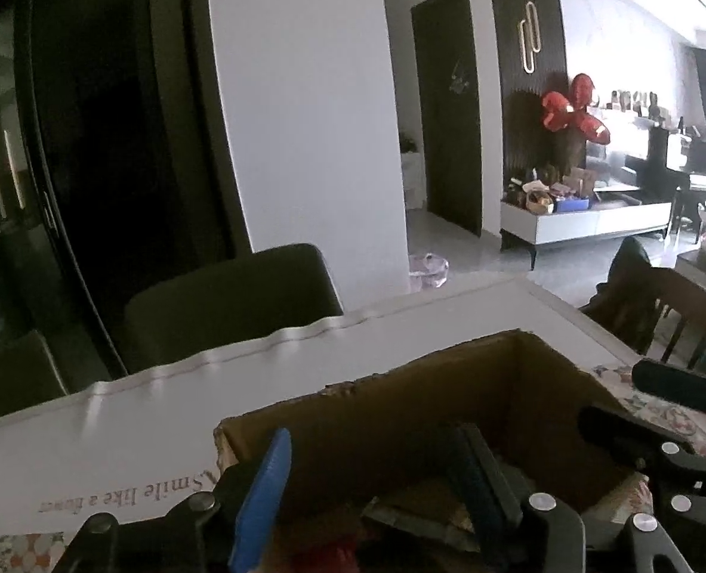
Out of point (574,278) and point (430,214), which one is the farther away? point (430,214)
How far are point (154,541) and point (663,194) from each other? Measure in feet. 13.0
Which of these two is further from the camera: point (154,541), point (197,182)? point (197,182)
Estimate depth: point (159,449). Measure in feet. 1.2
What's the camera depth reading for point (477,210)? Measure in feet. 9.1
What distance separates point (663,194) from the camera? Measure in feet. 8.2
